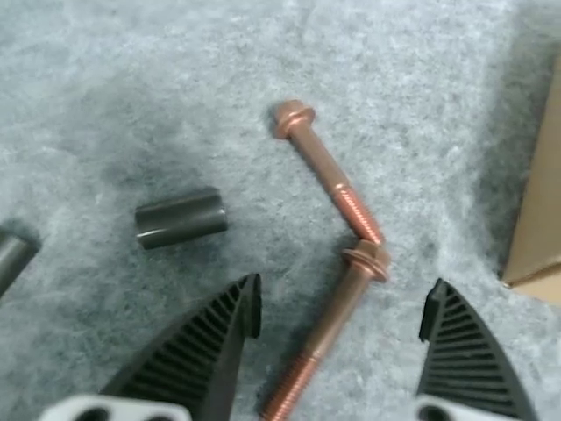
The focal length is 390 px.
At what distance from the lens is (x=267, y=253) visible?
0.159m

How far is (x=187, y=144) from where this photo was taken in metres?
0.177

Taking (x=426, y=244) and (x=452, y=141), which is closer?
(x=426, y=244)

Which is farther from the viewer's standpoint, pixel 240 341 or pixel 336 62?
pixel 336 62

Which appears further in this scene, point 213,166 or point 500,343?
point 213,166

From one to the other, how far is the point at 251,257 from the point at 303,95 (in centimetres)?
8.4

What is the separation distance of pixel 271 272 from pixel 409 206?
2.59 inches

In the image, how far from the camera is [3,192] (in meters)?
0.165

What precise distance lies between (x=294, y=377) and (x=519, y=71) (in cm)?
18.4

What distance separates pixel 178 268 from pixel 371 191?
8.6cm

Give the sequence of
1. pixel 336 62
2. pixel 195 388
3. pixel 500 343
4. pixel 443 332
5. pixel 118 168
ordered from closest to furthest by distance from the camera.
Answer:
pixel 195 388 → pixel 443 332 → pixel 500 343 → pixel 118 168 → pixel 336 62

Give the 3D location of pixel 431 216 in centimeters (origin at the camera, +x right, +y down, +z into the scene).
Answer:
(6.0, 0.2, 16.8)

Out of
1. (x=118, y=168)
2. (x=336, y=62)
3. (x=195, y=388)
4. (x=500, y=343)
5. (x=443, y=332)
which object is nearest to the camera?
(x=195, y=388)

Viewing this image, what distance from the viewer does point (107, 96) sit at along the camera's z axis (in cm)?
18.5

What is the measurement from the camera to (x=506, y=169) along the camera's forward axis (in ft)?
0.585

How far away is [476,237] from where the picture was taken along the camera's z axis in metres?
0.165

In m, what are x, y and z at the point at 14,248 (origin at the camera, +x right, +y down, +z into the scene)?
(-0.100, 0.014, 0.144)

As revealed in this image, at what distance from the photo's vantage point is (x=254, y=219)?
0.539ft

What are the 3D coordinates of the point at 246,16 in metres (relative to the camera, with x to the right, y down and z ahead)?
(-0.023, -0.102, 0.208)

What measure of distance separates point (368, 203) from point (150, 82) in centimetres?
11.7

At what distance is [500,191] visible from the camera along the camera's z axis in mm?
174

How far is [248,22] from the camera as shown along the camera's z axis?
0.678 ft
